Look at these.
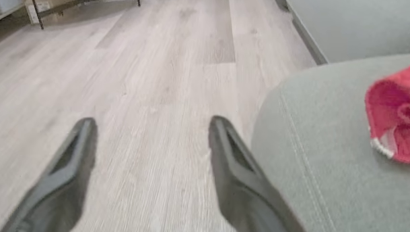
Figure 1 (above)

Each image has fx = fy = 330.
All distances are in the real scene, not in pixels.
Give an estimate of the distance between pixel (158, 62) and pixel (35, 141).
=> approx. 61.8 centimeters
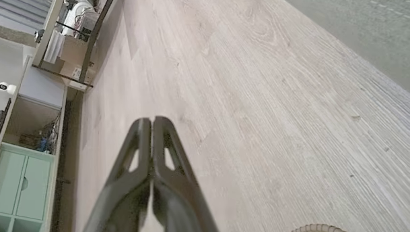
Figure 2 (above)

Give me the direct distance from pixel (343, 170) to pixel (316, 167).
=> approx. 5.1 centimeters
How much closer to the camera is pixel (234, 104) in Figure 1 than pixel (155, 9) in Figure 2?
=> 51.7 centimeters
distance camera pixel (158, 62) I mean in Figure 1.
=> approx. 143.0 centimeters
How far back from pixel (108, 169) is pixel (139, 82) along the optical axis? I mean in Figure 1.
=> approx. 40.0 centimeters
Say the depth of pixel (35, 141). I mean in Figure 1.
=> approx. 103.1 centimeters
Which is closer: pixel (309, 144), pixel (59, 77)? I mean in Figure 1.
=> pixel (309, 144)
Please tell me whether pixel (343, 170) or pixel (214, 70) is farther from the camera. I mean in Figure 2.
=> pixel (214, 70)
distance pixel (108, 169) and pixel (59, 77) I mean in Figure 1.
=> approx. 73.0 centimeters
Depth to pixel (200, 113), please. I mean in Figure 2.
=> approx. 100.5 centimeters
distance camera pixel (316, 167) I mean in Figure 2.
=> approx. 63.9 centimeters
